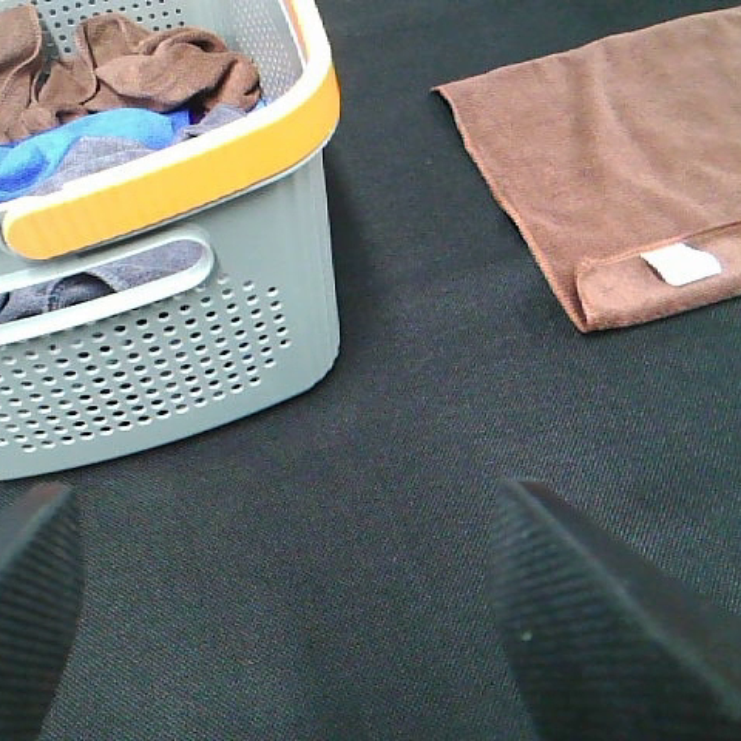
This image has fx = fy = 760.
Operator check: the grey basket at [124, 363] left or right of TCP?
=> left
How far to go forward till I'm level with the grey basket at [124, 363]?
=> 23.7cm
